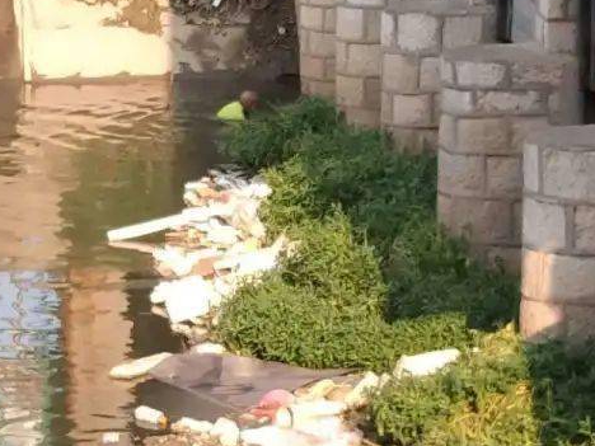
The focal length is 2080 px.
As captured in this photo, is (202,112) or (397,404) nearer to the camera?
(397,404)

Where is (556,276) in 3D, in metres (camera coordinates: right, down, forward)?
(1.55, 0.32, 12.53)

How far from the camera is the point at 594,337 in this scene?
12477 mm

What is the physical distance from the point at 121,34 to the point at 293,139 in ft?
26.9

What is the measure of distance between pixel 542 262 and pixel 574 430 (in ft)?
4.39

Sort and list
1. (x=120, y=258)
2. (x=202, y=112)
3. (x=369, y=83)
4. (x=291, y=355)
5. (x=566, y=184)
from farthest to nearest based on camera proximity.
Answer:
(x=202, y=112)
(x=369, y=83)
(x=120, y=258)
(x=291, y=355)
(x=566, y=184)

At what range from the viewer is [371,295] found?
50.8 ft

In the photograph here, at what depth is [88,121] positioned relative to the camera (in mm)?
26068

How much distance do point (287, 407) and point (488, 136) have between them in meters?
3.10

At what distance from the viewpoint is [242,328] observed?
1496 centimetres

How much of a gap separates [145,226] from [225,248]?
106cm

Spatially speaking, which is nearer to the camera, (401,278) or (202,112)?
(401,278)

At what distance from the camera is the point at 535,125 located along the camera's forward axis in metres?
15.3

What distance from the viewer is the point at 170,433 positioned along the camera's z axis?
13320mm

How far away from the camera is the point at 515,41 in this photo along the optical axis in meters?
18.4

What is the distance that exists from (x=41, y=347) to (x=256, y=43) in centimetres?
1484

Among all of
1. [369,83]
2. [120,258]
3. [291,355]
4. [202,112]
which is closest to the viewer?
[291,355]

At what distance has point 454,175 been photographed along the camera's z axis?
1557 centimetres

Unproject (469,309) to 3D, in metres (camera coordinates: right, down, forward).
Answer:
(1.20, 0.60, 14.49)

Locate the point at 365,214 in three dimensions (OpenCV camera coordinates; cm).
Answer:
(56, -7, 1730)

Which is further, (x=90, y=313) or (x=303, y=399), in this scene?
(x=90, y=313)

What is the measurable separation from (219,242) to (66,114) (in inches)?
320

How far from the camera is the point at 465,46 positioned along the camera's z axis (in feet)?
54.1
